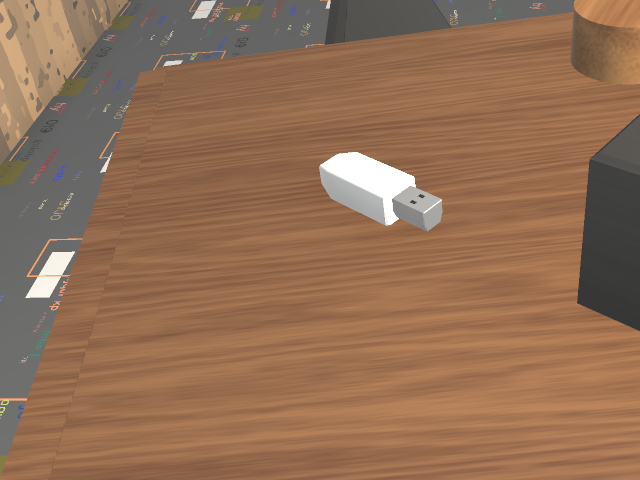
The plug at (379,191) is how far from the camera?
22.9 centimetres
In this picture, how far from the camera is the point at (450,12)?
98.3 centimetres
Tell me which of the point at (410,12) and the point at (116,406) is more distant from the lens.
the point at (410,12)
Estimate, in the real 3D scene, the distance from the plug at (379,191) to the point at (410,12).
50.4 centimetres
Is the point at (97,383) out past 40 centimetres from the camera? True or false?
false
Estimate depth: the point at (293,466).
17.3 centimetres
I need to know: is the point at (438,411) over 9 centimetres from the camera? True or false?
true
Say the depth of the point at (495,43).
31.6 centimetres
